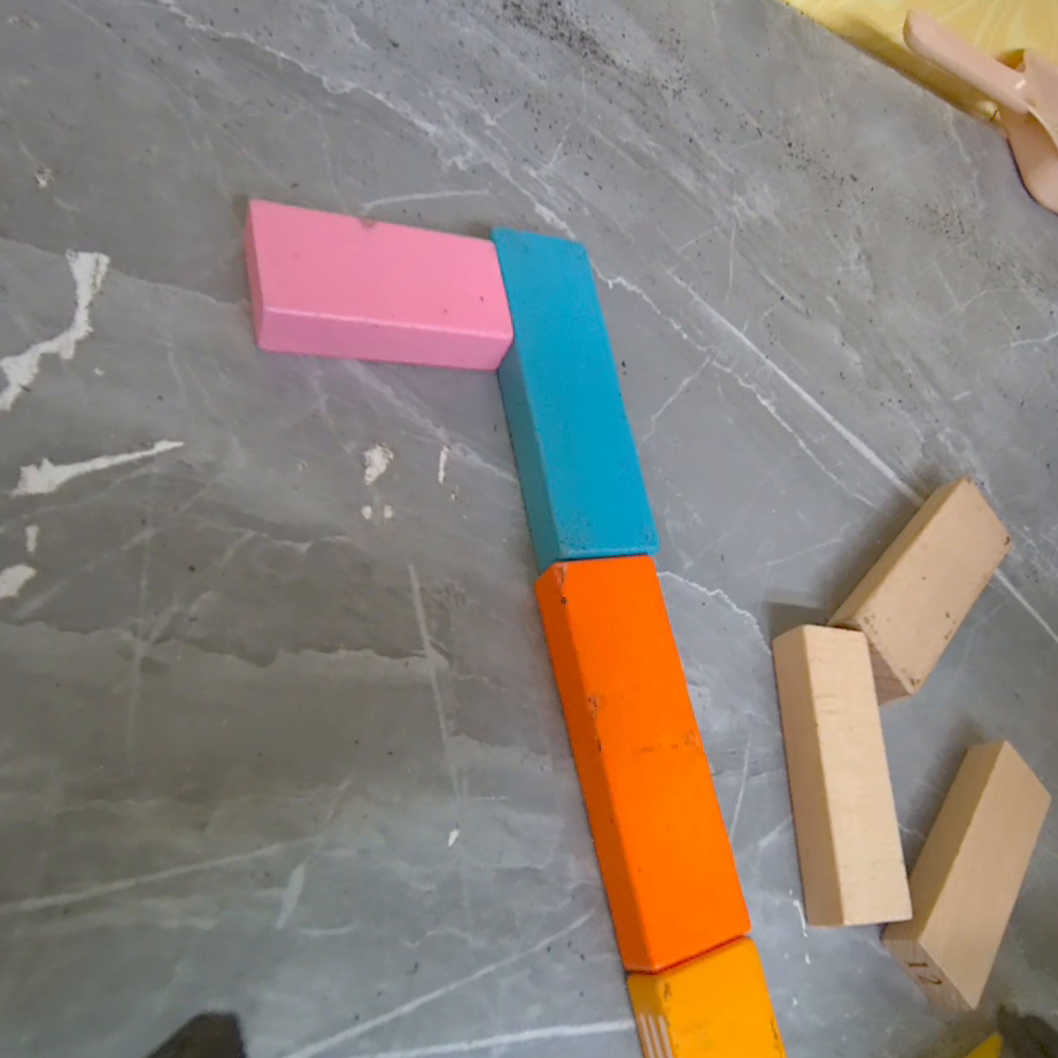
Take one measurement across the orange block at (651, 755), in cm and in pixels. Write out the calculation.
Real size ≈ 3.1 cm
Edge pixels: (579, 773), (702, 743)
Size in pixels = √((702 - 579)² + (773 - 743)²) = 127 px
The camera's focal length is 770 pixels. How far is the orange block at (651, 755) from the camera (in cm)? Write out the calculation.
Depth = focal length × real size / size in pixels = 770 × 3.1 / 127 = 18.8 cm
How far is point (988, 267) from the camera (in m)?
0.365
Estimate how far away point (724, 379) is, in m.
0.254
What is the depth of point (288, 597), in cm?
16.6
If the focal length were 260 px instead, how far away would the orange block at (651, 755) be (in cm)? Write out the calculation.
Depth = focal length × real size / size in pixels = 260 × 3.1 / 127 = 6.3 cm
